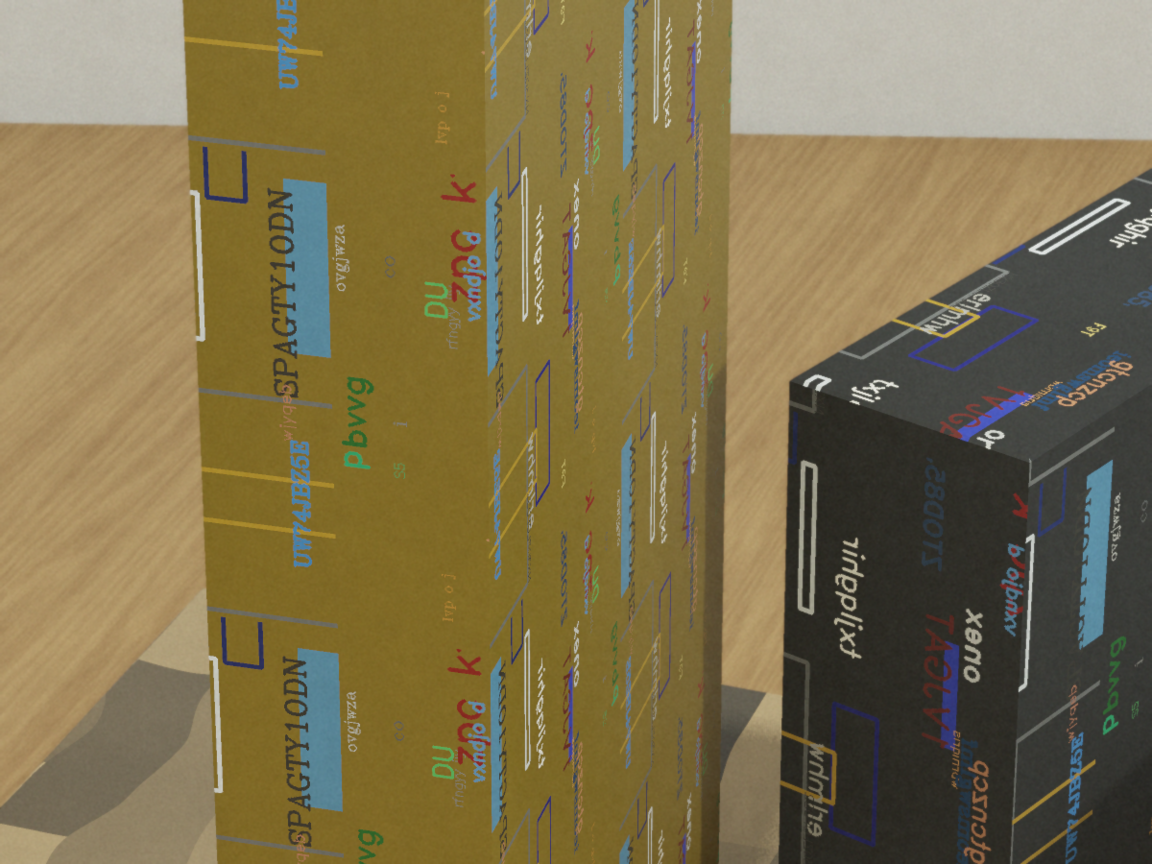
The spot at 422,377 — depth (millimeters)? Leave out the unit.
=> 863
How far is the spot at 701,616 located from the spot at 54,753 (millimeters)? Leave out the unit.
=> 191
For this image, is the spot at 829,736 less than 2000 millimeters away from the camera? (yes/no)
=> Yes
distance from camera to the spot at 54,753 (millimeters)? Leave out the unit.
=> 1167
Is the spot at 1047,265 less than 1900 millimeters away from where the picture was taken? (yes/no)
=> Yes
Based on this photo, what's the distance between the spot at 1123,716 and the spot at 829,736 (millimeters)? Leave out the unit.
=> 66
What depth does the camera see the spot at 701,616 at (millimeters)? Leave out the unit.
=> 1066
